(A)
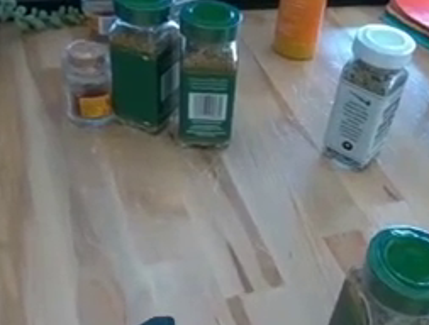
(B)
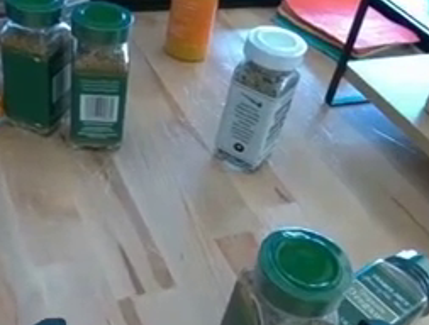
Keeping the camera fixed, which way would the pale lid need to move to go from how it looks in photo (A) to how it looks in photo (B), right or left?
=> left
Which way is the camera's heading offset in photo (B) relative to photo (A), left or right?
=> right
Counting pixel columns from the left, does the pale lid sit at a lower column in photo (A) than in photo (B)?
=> no
